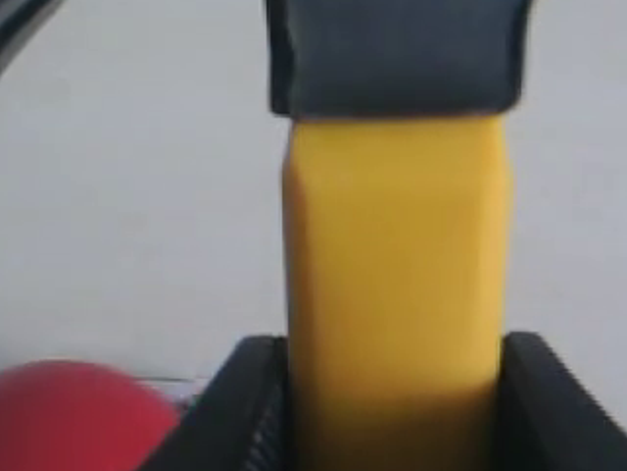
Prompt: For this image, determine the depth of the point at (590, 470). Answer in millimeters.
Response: About 85 mm

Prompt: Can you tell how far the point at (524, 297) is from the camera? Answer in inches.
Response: About 13.3 in

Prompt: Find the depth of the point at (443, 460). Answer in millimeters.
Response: About 99 mm

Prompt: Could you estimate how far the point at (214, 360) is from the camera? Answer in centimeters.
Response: About 34.4 cm

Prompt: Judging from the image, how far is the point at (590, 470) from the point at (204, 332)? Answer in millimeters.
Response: About 267 mm

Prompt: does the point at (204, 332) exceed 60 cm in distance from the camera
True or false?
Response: False

